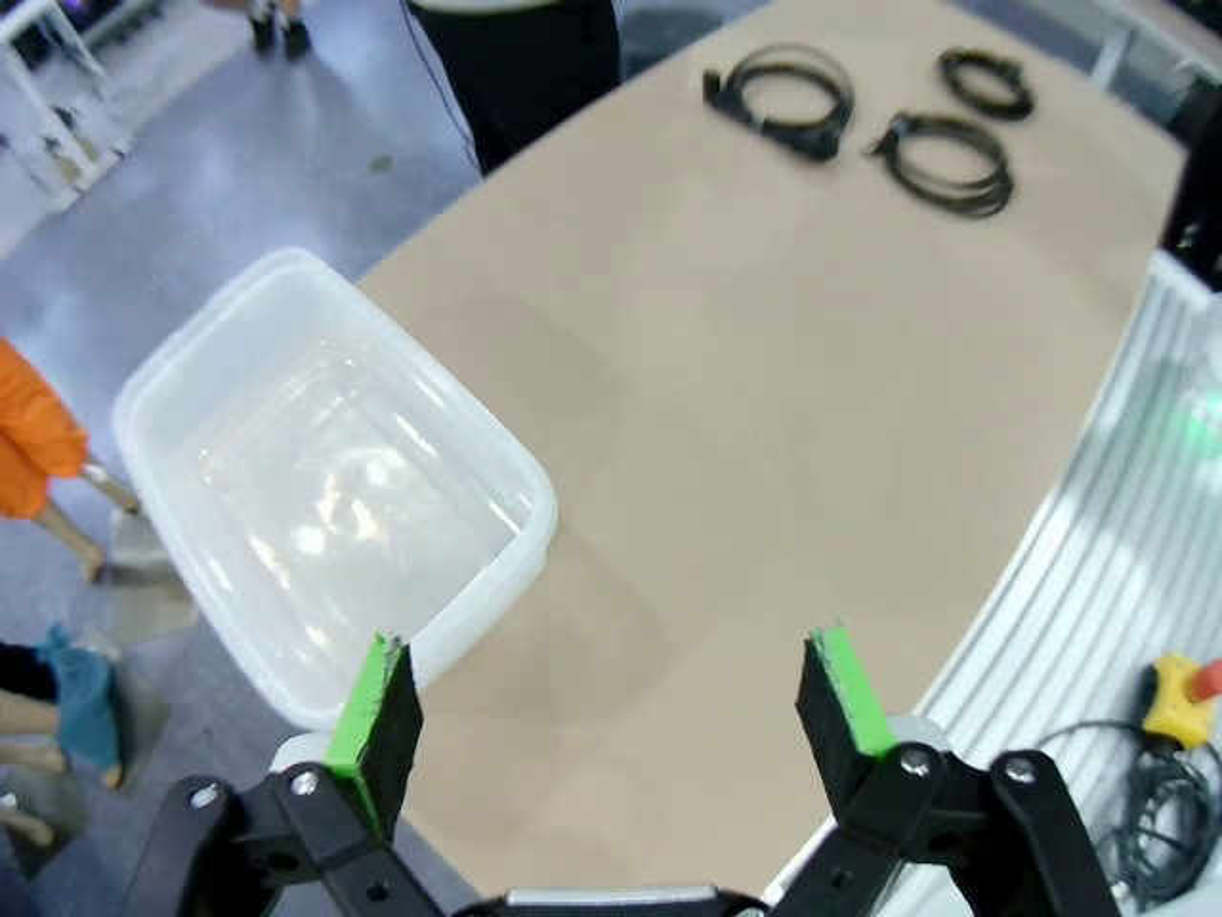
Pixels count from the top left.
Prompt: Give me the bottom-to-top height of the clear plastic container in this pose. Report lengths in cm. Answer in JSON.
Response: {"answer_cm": 11}

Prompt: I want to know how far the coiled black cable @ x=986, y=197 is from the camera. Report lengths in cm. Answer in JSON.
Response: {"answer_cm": 60}

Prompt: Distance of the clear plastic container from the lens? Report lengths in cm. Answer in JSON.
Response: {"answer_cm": 53}

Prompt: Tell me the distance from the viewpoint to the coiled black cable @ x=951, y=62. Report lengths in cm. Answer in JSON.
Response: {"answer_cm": 71}

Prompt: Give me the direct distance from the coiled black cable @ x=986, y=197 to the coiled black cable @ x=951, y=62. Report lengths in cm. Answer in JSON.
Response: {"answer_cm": 27}

